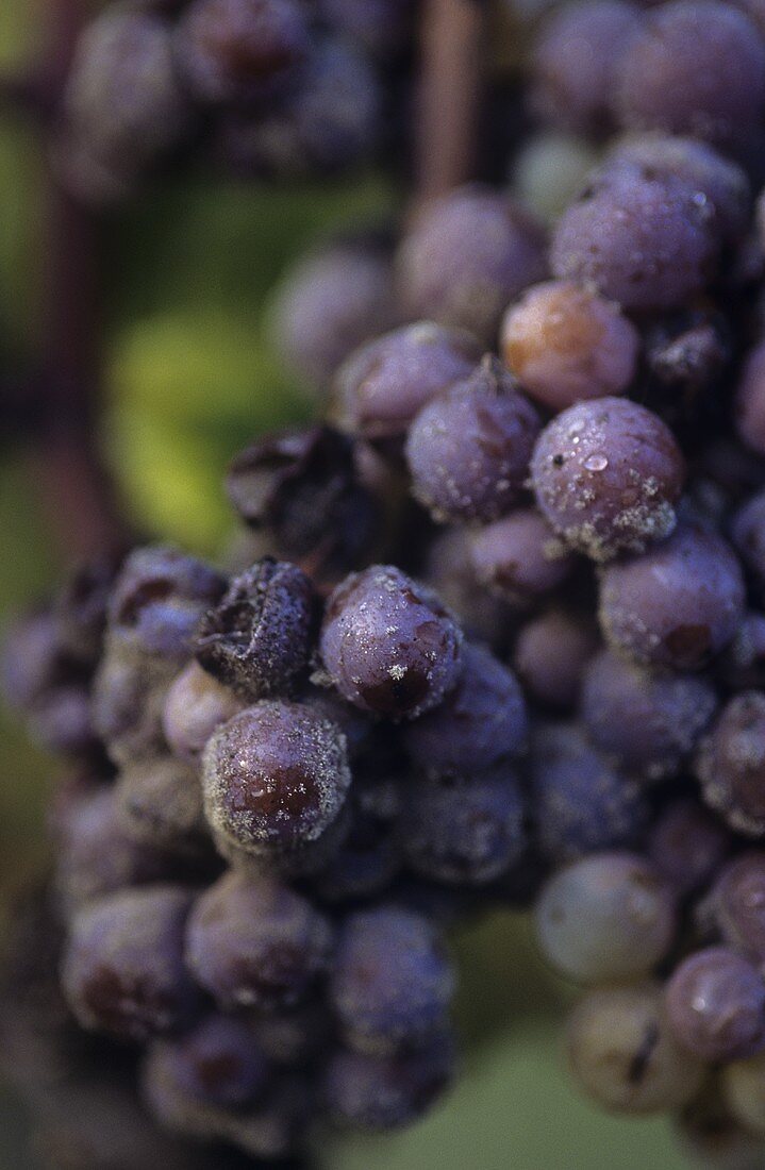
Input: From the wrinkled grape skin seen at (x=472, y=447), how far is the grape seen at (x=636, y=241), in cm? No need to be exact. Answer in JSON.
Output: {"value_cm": 2}
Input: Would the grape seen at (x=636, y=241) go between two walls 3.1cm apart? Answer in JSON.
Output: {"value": true}
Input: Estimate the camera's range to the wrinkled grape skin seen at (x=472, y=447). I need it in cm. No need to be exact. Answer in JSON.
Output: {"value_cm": 14}
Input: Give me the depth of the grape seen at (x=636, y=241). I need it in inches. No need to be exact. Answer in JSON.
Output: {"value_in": 6}
